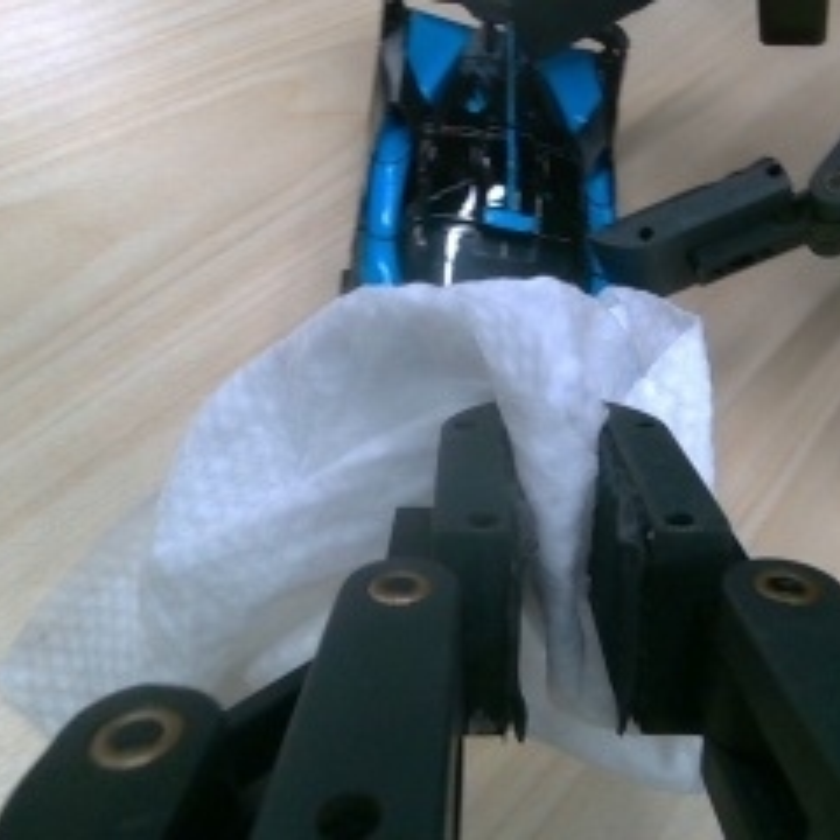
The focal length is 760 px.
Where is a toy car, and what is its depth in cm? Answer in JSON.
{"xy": [491, 183], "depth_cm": 16.9}
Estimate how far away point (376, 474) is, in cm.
9.3
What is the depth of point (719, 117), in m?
0.257
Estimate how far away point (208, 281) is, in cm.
18.1
